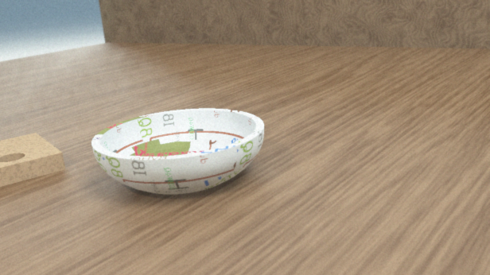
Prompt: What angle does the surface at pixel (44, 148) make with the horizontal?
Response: 0 degrees

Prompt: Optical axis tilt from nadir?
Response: 73 degrees

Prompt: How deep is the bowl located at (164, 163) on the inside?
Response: 20 millimetres

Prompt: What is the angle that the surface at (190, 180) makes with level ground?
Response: 55 degrees

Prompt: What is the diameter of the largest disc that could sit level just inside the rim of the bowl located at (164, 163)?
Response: 87 millimetres

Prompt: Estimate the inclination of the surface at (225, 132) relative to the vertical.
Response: 31 degrees

